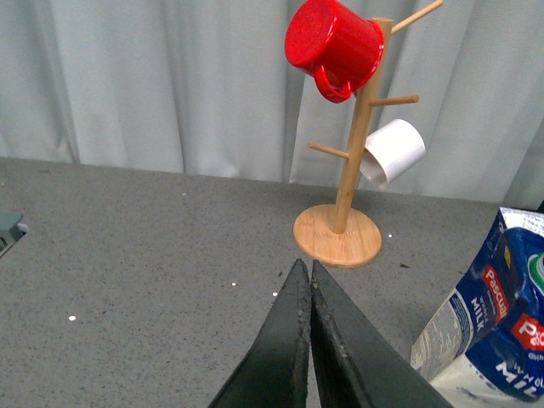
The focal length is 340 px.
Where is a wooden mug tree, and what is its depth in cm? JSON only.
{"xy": [348, 169], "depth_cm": 43.3}
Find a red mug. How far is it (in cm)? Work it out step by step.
Location: (331, 42)
Endpoints: (308, 74), (358, 15)
Size in pixels = sqrt((358 - 308)^2 + (74 - 15)^2) = 77 px
True size ≈ 6.9 cm
Distance = focal length * true size / size in pixels = 340 * 6.9 / 77 = 30.5 cm
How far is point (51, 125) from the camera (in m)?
0.611
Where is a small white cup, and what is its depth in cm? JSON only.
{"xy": [391, 153], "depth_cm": 41.5}
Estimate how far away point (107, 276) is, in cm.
42.8
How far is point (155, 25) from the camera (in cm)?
49.4
